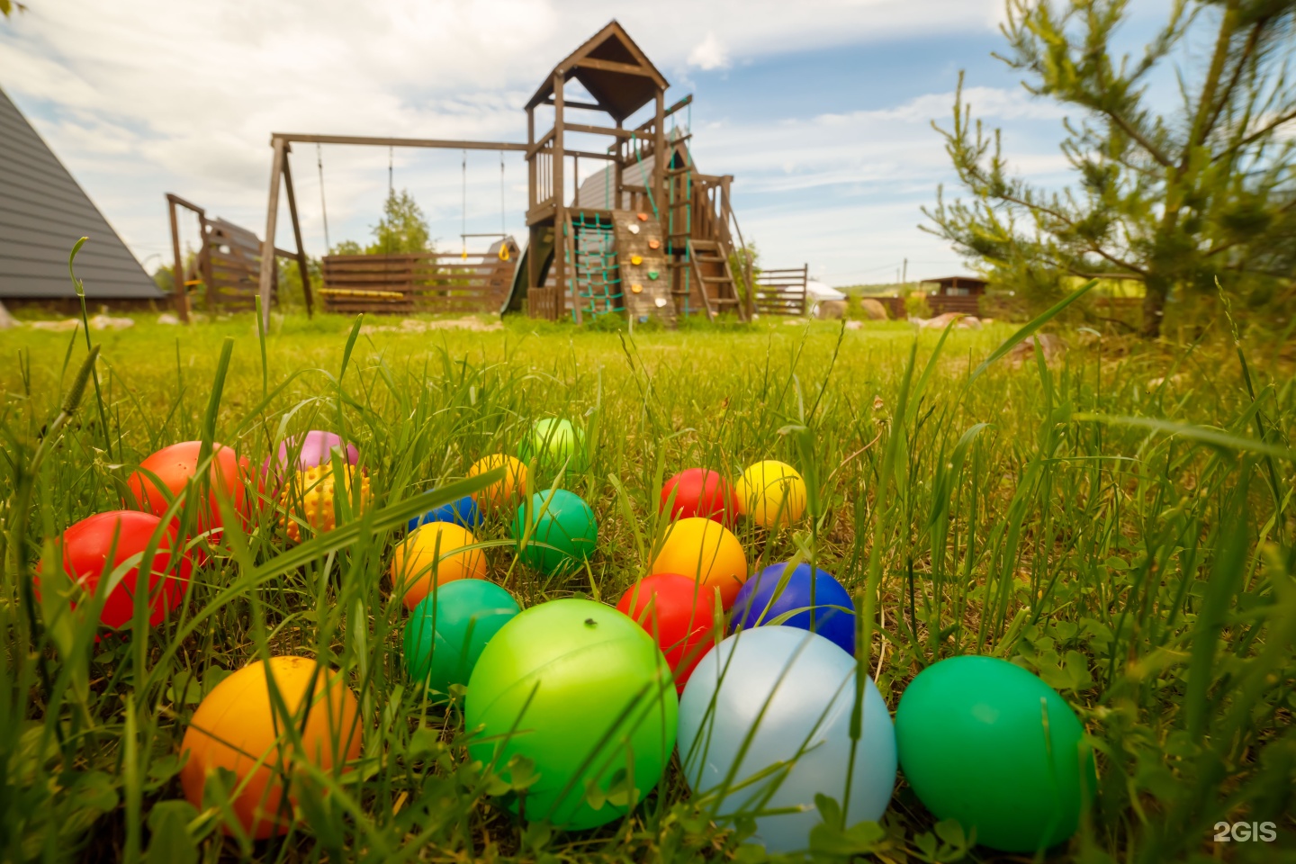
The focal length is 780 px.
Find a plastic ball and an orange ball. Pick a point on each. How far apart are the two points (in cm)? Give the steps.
Plastic ball: pixel (783, 730), depth ≈ 28.8 cm
Orange ball: pixel (261, 736), depth ≈ 28.5 cm
Difference across the image ≈ 19.2 cm
Depth difference = 28.8 − 28.5 = 0.3 cm
Straight-line distance = √(difference across the image² + depth difference²) = √(19.2² + 0.3²) = 19.2 cm
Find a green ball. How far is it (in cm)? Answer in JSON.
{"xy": [573, 711], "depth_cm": 29.3}
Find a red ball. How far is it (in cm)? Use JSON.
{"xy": [129, 543], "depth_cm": 37.1}
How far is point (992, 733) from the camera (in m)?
0.285
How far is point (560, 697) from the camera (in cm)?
29.4
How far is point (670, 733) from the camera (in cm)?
30.3
